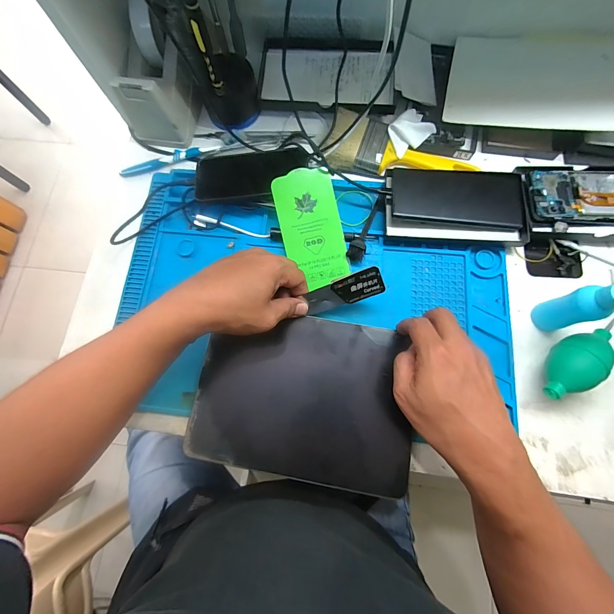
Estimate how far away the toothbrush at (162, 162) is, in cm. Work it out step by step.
Edges: (119, 173), (214, 149)
Real size parallel to the image plane ≈ 14.0 cm
Size in pixels = √((214 - 119)² + (173 - 149)²) = 98 px
Focal length ≈ 300 px
Distance from the camera = focal length × real size / size in pixels = 300 × 14.0 / 98 = 42.9 cm
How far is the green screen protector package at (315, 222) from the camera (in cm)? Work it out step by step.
Edges: (297, 168), (324, 286)
Real size parallel to the image plane ≈ 15.0 cm
Size in pixels = √((324 - 297)² + (286 - 168)²) = 121 px
Distance from the camera = focal length × real size / size in pixels = 300 × 15.0 / 121 = 37.2 cm
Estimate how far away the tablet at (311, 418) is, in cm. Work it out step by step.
Edges: (184, 434), (412, 432)
Real size parallel to the image plane ≈ 25.8 cm
Size in pixels = √((412 - 184)² + (434 - 432)²) = 228 px
Distance from the camera = focal length × real size / size in pixels = 300 × 25.8 / 228 = 33.9 cm
